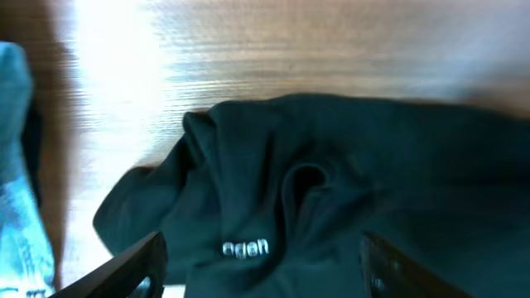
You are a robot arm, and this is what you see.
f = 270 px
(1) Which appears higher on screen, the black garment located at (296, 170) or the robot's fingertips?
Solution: the black garment located at (296, 170)
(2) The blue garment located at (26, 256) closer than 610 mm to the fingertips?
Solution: yes
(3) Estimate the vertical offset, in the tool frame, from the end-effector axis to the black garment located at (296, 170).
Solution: 22 mm down
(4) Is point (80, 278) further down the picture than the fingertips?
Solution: yes
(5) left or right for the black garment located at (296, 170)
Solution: right
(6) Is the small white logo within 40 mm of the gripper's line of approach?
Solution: no
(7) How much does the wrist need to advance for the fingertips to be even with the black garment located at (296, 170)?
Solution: 89 mm
